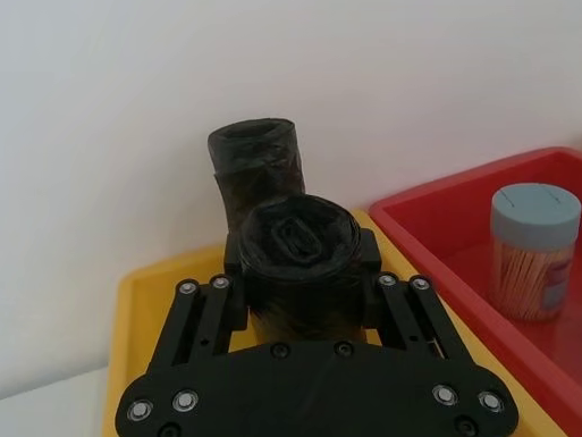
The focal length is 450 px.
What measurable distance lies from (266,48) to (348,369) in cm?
21.4

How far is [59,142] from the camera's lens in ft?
0.835

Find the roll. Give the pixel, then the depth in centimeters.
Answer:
(298, 245), 15.7 centimeters

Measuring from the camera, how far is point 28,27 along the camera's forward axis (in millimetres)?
222

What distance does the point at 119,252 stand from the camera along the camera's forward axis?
0.308 metres

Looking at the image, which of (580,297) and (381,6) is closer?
(381,6)

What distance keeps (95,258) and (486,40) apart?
319 mm

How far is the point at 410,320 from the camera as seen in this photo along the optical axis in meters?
0.145

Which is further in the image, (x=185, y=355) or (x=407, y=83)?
(x=407, y=83)

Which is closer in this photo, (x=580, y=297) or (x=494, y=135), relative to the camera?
(x=580, y=297)

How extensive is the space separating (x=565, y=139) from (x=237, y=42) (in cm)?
30.9

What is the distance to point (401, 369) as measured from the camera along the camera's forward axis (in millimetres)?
114

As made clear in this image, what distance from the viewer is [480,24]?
0.316m

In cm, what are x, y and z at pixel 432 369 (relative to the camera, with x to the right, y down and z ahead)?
(3.6, 3.8, 11.4)

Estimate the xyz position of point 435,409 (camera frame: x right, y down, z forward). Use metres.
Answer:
(0.033, 0.043, 0.103)

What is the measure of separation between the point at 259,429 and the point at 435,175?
0.299 metres

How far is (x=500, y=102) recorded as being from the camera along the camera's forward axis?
35.2cm

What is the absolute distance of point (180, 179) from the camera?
0.961 ft
